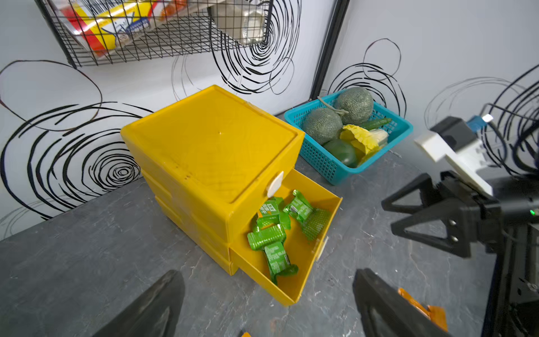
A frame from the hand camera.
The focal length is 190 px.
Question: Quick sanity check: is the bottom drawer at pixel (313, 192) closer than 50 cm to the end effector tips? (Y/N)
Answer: Y

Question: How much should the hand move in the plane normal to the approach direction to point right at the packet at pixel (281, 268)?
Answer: right 2.2 cm and down 17.5 cm

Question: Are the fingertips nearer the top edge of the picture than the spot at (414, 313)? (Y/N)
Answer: Y

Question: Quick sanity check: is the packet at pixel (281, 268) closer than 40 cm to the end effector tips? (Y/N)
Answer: Y

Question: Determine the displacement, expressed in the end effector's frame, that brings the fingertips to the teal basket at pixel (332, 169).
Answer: right 16.9 cm, down 13.2 cm and forward 37.7 cm

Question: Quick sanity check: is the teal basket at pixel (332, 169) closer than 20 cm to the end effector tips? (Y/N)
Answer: N

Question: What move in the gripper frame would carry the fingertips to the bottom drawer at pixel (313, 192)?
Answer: right 9.0 cm, down 11.7 cm and forward 25.0 cm

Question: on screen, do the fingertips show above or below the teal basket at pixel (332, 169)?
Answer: below

